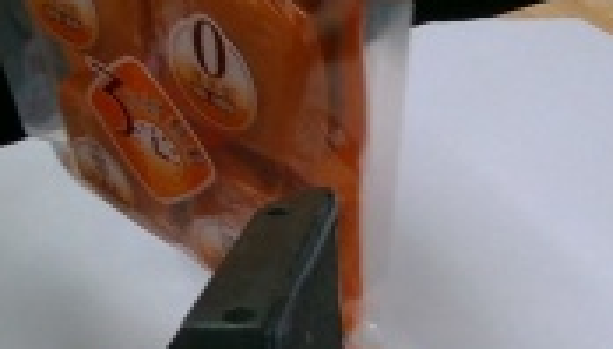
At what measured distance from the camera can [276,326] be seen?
0.072 metres

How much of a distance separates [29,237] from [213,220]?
0.250 meters

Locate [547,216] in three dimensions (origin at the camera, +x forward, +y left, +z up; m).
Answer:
(0.416, -0.136, -0.024)

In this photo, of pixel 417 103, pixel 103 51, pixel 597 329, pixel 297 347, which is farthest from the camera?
pixel 417 103

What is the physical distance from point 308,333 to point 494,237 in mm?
346

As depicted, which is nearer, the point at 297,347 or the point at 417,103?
the point at 297,347

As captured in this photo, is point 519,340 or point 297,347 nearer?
point 297,347

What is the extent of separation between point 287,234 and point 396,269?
0.322m

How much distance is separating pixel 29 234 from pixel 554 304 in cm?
30.9

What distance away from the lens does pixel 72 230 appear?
0.483m

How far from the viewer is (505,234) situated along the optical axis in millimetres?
412

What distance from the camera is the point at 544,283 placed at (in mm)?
374

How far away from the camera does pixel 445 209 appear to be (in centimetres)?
43.9

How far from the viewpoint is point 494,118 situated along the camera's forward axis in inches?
20.08

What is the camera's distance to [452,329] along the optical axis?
36.2cm

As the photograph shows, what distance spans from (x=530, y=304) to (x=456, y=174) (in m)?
0.120

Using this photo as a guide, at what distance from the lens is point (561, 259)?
38.8 centimetres

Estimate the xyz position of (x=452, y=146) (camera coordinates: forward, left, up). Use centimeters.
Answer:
(49.2, -9.6, 1.8)

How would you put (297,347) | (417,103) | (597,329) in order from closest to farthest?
(297,347) → (597,329) → (417,103)

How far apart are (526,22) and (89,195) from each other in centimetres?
36.4

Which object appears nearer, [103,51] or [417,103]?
[103,51]

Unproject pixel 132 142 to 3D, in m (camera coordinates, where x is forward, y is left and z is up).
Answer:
(0.282, 0.059, 0.011)

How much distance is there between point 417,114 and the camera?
52.9cm
